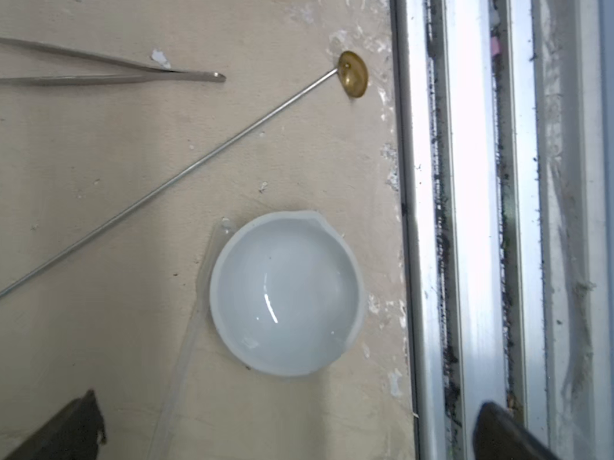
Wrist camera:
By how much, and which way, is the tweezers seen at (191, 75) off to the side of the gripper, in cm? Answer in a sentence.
The lateral offset of the tweezers seen at (191, 75) from the gripper fingertips is 4.2 cm left.
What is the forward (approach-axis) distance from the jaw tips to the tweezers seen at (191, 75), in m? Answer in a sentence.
Depth-wise, along the approach, the tweezers seen at (191, 75) lies in front of the fingers by 0.127 m.
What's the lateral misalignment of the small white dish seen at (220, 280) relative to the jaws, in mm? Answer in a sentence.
The lateral shift required before the jaws line up with the small white dish seen at (220, 280) is 27 mm left.
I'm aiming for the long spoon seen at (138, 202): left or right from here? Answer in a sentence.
In the photo, the long spoon seen at (138, 202) is found to the left of the gripper.
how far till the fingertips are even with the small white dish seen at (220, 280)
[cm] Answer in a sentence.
Along where the gripper points, the separation between its tips and the small white dish seen at (220, 280) is 7.3 cm.
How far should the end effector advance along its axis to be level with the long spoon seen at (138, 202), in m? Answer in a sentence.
To be level with the long spoon seen at (138, 202), the gripper must still advance 0.105 m.
